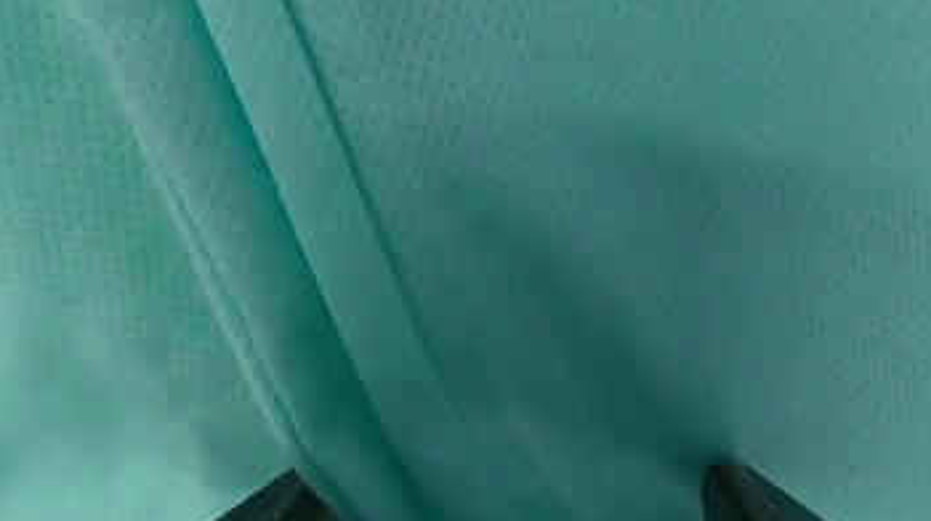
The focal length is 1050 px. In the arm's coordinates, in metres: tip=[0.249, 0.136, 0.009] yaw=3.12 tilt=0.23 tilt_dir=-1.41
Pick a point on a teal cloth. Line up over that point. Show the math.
Teal cloth: at (493, 118)
Spot straight below the gripper: (519, 479)
Error right in the picture: about -0.002 m
Error up in the picture: about 0.058 m
Picture right, in the arm's axes = (cos(yaw), sin(yaw)) = (cos(3.12), sin(3.12)) = (-1.000, 0.022)
Picture up, in the arm's axes = (-sin(yaw), cos(yaw)) = (-0.022, -1.000)
Move = error right * picture right + error up * picture up = -0.002 * (-1.000, 0.022) + 0.058 * (-0.022, -1.000) = (0.001, -0.058) m
Target = tip + move = (0.249, 0.136) + (0.001, -0.058) = (0.250, 0.078) m
Length of the move = sqrt(0.001^2 + (-0.058)^2) = 0.058 m
Lined up before moving (within 0.02 m)? 0.058 >= 0.02, so no
